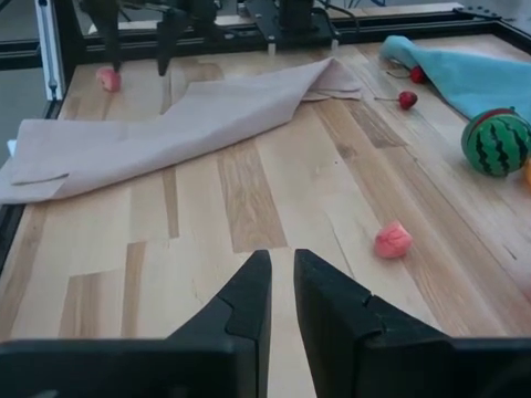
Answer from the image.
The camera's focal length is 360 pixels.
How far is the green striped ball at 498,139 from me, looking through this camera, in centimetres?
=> 32.9
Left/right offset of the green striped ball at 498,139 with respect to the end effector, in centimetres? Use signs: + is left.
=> -22.0
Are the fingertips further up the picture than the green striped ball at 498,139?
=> no
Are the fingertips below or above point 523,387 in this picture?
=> above
